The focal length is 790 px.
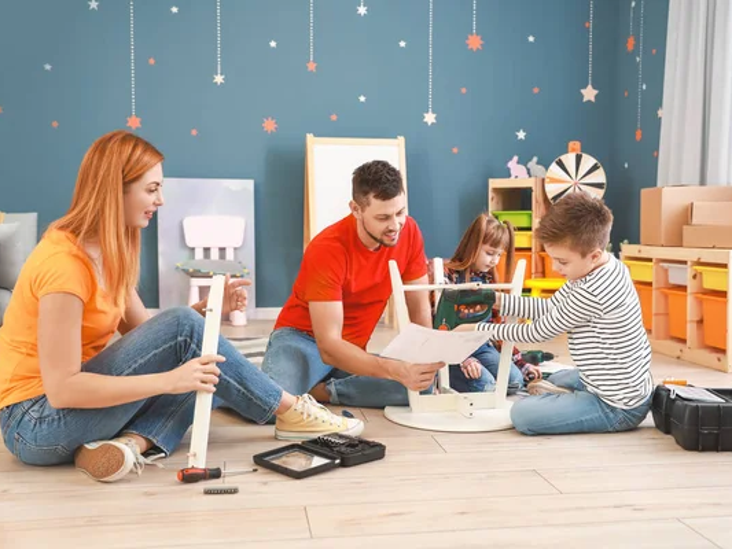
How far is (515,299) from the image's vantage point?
2107mm

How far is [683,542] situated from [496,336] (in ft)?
2.60

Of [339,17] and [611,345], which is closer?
[611,345]

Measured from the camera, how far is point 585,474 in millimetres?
1654

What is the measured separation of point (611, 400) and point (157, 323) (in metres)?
1.11

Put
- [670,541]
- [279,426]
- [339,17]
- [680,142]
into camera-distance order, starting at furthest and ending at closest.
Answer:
[339,17] → [680,142] → [279,426] → [670,541]

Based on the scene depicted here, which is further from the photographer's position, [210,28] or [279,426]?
[210,28]

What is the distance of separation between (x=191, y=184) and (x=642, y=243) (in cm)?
237

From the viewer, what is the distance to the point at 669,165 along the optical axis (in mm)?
3826

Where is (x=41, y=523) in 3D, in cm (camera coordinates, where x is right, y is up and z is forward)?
(-56, -43, 139)

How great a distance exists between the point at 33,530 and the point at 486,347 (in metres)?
1.54

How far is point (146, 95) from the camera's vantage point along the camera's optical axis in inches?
172

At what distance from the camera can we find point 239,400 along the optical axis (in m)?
1.77

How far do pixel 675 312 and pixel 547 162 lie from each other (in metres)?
1.64

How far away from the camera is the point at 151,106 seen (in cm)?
437

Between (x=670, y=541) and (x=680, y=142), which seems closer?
(x=670, y=541)

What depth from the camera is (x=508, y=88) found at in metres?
4.64

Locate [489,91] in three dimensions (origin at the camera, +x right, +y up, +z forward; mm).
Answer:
(724, 1074, 4630)

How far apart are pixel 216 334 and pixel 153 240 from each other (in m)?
2.93

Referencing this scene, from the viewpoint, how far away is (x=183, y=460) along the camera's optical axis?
69.5 inches

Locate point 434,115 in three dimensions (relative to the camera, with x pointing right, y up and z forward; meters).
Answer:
(0.40, 0.92, 4.60)

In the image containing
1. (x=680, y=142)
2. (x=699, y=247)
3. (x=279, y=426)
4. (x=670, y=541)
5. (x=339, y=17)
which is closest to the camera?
(x=670, y=541)

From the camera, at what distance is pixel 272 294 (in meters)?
4.54
